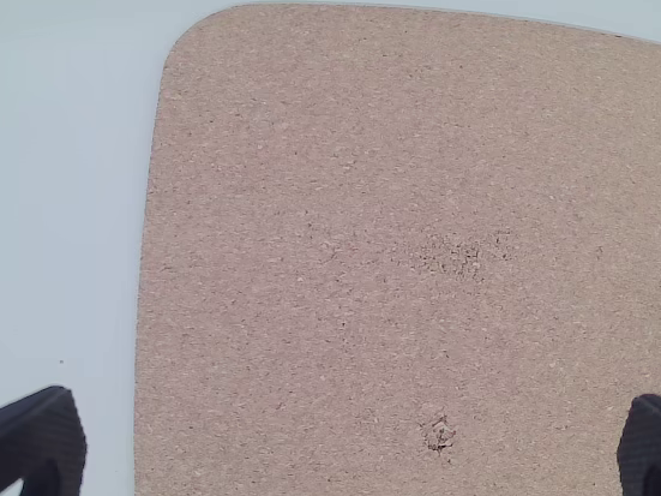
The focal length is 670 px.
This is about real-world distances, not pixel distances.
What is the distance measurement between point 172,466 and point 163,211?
0.10 m

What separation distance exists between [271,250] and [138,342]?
66mm

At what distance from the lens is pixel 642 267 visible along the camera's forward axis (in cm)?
26.3

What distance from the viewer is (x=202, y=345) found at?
253 mm

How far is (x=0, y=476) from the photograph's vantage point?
6.9 cm

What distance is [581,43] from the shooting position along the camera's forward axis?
289 mm

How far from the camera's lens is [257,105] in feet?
0.91

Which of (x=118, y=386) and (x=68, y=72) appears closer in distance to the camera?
(x=118, y=386)

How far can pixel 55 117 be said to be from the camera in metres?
0.28

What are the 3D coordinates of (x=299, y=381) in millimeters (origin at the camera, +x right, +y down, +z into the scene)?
(-12, 51, 250)

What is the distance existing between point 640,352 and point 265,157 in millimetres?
180

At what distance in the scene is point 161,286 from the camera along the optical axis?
258 millimetres

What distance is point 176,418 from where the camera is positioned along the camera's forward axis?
0.25 meters

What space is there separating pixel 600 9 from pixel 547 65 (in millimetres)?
56

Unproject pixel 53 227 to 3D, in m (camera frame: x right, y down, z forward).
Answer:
(-0.121, -0.010, 0.264)

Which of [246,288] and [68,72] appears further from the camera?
[68,72]

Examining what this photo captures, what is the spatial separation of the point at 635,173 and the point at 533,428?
0.12 m

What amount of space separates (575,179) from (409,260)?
0.08 m

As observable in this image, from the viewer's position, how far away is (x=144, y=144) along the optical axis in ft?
0.90

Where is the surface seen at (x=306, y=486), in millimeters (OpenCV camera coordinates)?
(-10, 91, 241)

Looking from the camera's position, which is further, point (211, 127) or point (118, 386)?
point (211, 127)
